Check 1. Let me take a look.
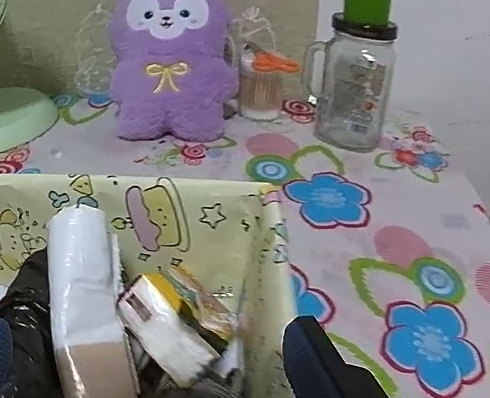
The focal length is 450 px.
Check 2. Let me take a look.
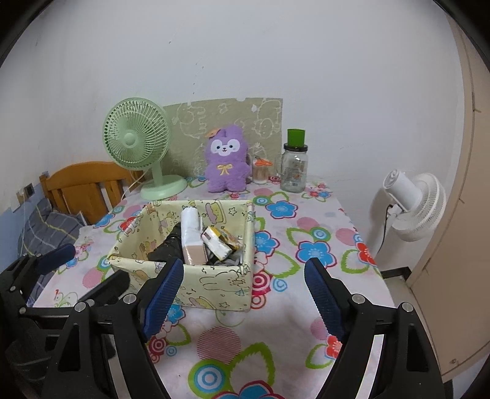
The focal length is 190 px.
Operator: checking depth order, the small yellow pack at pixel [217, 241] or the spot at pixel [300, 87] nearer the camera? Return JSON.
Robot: {"result": "small yellow pack at pixel [217, 241]"}
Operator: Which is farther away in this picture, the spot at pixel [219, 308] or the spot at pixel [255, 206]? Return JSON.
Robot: {"result": "spot at pixel [255, 206]"}
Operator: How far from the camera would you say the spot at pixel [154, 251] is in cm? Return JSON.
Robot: {"result_cm": 23.1}
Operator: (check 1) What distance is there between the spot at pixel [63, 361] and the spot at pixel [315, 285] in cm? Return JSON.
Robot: {"result_cm": 20.1}
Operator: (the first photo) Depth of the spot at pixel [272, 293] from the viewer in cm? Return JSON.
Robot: {"result_cm": 18.4}
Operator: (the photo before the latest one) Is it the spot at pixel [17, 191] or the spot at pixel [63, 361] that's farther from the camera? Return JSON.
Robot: {"result": "spot at pixel [17, 191]"}
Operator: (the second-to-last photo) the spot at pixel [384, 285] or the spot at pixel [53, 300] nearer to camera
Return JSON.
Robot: {"result": "spot at pixel [53, 300]"}
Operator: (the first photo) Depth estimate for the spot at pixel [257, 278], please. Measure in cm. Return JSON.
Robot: {"result_cm": 21.4}
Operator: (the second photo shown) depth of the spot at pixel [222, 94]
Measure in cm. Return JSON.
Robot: {"result_cm": 54.7}
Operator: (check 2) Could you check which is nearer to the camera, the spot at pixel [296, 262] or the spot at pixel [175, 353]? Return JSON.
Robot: {"result": "spot at pixel [175, 353]"}
